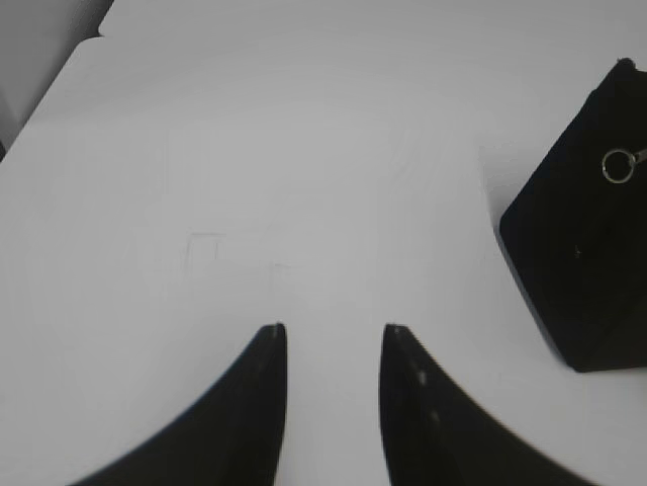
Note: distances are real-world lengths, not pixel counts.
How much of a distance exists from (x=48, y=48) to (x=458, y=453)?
61.2 centimetres

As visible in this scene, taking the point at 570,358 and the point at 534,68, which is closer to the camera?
the point at 570,358

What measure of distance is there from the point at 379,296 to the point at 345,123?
0.708 ft

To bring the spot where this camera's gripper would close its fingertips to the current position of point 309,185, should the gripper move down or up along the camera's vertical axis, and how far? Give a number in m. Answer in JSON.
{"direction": "up", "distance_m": 0.072}

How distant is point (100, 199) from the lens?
1.404ft

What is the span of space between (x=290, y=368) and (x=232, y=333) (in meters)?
0.049

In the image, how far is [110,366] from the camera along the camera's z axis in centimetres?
33.0

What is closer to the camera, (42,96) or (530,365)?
(530,365)

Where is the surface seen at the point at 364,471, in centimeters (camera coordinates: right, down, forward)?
(2.2, 14.1, 29.2)

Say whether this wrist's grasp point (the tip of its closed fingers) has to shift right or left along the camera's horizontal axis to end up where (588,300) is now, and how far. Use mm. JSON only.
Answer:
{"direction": "right", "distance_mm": 166}

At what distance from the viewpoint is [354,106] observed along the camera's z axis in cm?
53.6

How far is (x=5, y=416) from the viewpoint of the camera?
306mm

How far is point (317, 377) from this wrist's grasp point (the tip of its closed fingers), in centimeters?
22.0

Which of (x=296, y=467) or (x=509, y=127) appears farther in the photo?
(x=509, y=127)

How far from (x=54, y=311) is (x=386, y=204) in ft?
0.892

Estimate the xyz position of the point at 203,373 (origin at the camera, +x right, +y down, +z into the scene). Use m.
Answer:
(-0.081, 0.095, 0.329)

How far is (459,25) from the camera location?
67.1cm

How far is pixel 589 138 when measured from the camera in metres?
0.319

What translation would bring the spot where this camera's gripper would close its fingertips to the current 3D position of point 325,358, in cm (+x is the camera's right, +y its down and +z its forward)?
(-0.3, 5.6, 21.8)

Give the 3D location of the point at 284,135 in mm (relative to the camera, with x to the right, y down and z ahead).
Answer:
(-42, -94, 497)

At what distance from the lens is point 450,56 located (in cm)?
61.7

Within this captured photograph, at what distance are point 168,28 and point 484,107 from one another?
0.408 metres

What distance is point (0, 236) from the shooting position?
15.71 inches

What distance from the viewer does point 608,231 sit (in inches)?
12.04

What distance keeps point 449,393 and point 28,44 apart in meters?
0.573
